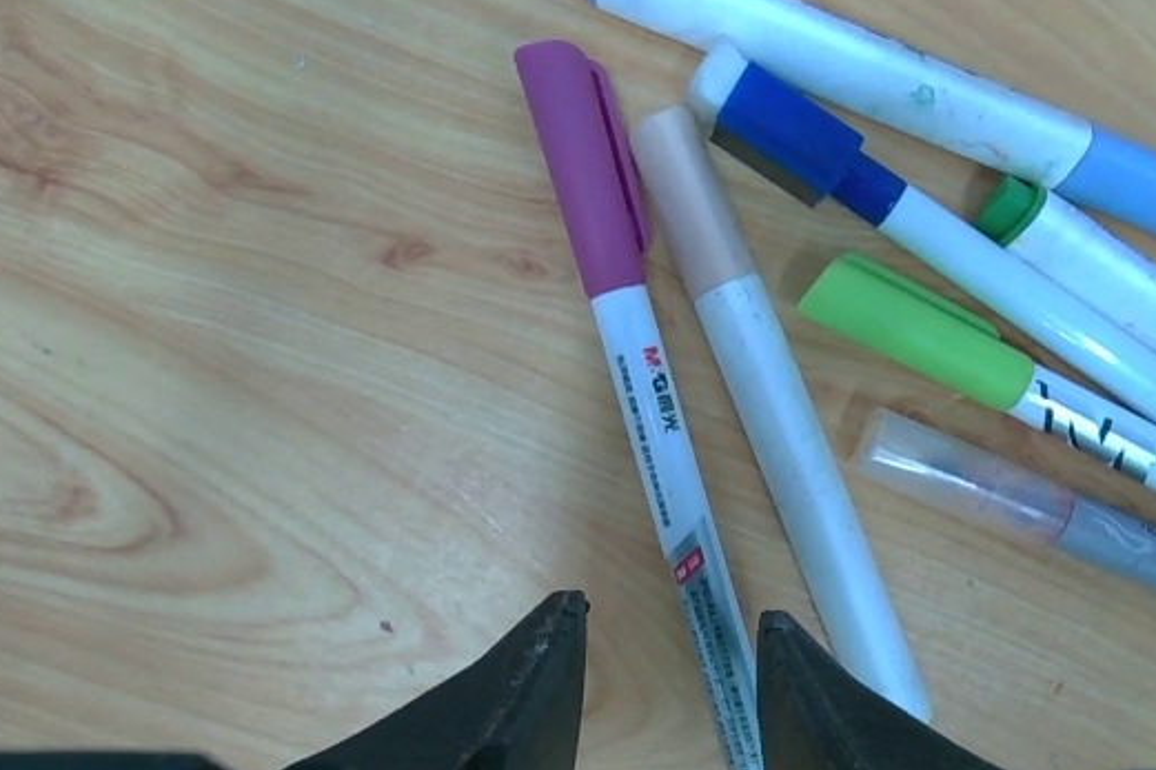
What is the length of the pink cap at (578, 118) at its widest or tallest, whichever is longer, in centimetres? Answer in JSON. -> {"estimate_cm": 4.2}
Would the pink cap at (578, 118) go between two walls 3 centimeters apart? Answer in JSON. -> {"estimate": true}
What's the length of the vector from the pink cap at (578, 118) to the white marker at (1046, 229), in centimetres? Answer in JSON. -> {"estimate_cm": 8.1}
